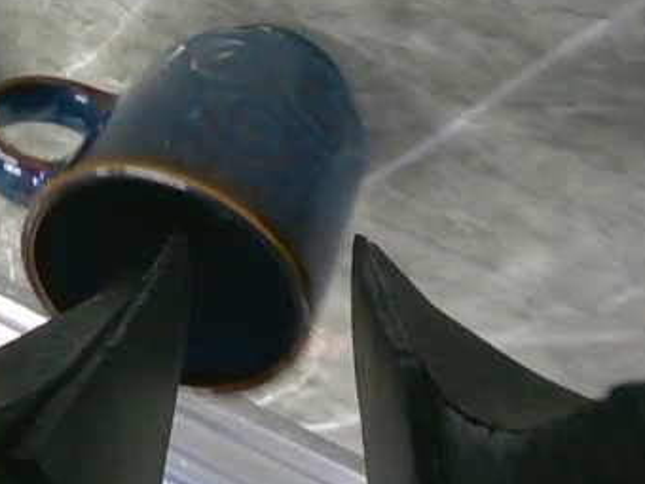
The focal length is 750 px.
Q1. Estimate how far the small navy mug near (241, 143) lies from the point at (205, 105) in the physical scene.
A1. Looks like 0.5 inches.

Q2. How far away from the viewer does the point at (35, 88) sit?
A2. Looks like 6.6 inches.

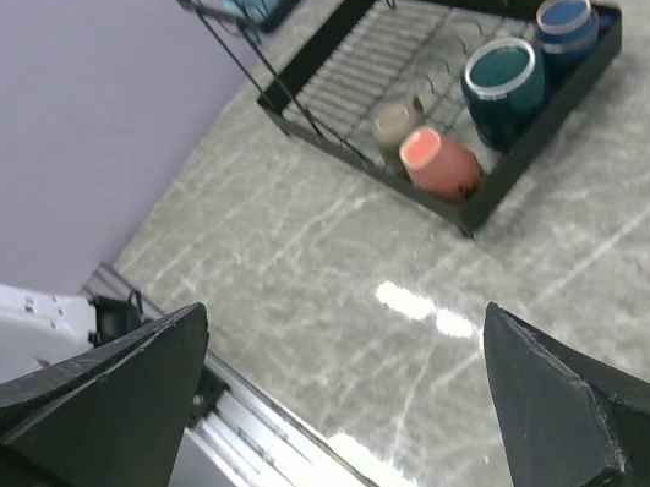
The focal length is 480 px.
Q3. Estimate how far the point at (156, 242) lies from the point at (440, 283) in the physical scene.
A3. Looks like 19.7 inches.

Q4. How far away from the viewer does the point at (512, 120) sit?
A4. Looks like 18.9 inches.

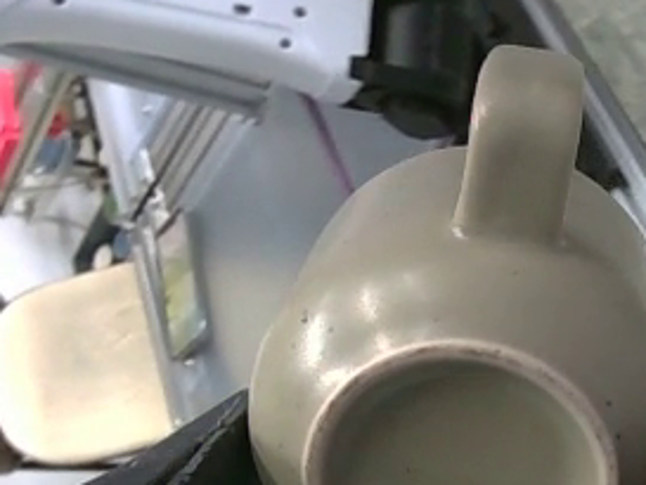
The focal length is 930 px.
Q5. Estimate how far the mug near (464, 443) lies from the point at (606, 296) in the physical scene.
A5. Looks like 1.0 inches.

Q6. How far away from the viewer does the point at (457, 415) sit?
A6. Looks like 4.4 inches.

